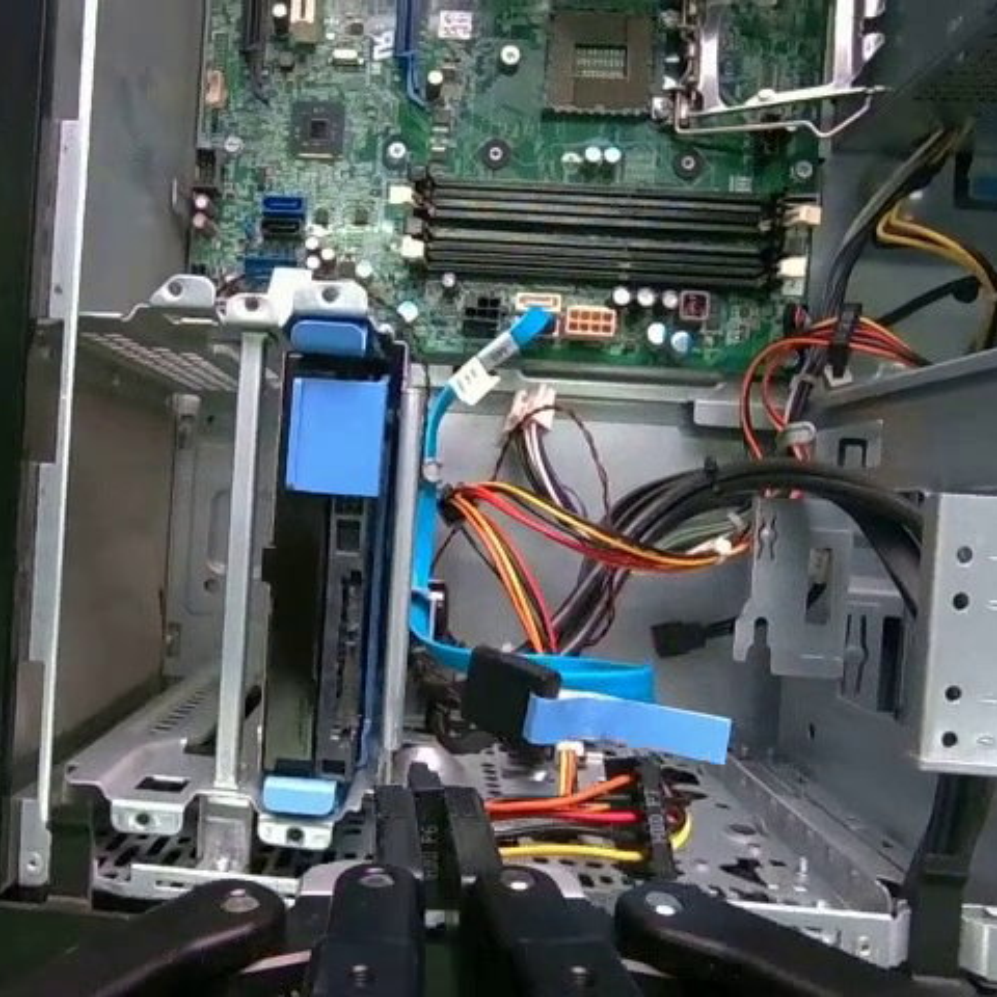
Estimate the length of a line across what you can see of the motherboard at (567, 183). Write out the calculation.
True span ≈ 24.6 cm
Endpoints: (198, 178), (815, 187)
Span in the image = sqrt((815 - 198)^2 + (187 - 178)^2) = 617 px
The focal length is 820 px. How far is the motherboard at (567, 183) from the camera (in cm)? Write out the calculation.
Distance from the camera = focal length * true span / span in the image = 820 * 24.6 / 617 = 32.7 cm
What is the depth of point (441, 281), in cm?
32.3
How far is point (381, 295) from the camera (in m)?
0.333
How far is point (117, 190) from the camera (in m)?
0.262
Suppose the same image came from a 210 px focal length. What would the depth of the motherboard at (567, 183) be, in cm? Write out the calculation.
Distance from the camera = focal length * true span / span in the image = 210 * 24.6 / 617 = 8.4 cm
